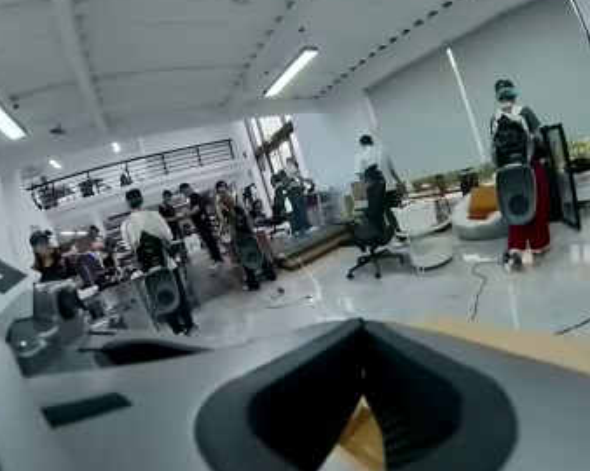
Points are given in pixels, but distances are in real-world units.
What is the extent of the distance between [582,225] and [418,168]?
2479mm

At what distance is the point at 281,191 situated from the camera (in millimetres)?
4838

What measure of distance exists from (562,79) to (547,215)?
5.908 ft

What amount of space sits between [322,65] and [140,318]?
14.559 ft

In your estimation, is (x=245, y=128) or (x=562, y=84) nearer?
(x=562, y=84)

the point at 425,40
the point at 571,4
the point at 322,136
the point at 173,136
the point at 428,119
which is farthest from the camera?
the point at 173,136

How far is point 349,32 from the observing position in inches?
100.76

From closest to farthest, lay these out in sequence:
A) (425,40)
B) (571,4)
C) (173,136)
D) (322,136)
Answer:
(571,4)
(425,40)
(322,136)
(173,136)

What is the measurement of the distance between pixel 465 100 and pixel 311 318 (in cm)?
323.8

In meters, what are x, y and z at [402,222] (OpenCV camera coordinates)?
(0.961, -0.104, 2.253)

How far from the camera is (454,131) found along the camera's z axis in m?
2.962

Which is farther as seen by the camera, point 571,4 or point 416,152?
point 416,152

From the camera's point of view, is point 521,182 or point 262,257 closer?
point 521,182

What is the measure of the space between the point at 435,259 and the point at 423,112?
2331mm

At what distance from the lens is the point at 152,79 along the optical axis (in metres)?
2.584

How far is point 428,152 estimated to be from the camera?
3422 mm

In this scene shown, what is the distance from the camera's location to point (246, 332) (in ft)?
8.386

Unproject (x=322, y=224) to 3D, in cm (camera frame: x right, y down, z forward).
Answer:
(50.7, -21.2, 507.6)

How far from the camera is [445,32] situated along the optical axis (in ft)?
7.773

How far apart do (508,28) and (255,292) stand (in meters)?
4.638

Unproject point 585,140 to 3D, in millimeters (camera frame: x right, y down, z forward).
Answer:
(3131, -966, 1643)

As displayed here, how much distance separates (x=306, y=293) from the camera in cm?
292.6

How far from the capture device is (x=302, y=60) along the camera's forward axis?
243.7 cm
